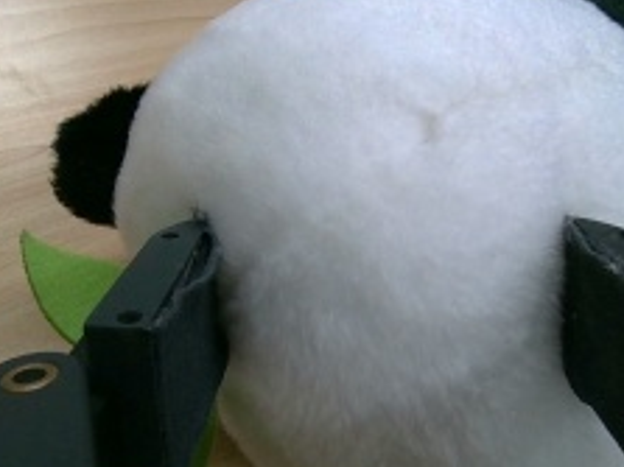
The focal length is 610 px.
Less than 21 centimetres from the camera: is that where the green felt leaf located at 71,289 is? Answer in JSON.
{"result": true}

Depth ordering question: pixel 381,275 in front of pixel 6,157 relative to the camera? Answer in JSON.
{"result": true}

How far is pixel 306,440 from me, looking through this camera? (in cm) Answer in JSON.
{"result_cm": 10.7}

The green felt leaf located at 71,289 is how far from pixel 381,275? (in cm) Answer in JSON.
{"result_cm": 8.8}

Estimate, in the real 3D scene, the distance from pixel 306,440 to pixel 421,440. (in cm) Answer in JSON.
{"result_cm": 2.0}

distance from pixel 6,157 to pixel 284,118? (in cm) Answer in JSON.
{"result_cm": 12.3}

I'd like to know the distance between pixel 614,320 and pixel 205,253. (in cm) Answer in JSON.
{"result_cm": 5.8}

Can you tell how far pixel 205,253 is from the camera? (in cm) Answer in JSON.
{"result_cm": 9.4}

